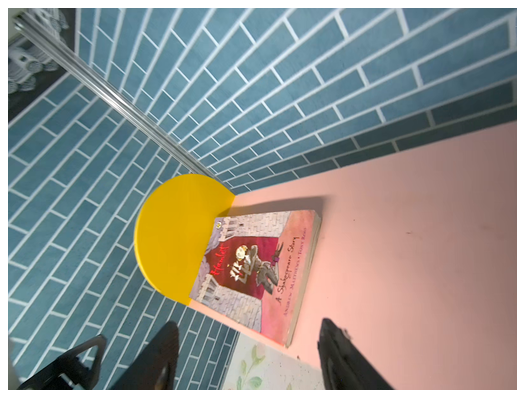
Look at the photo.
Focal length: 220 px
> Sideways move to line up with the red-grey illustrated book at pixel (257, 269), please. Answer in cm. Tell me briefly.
I'd say 2.0 cm to the right.
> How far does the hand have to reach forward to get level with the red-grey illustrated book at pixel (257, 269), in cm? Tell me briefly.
14.4 cm.
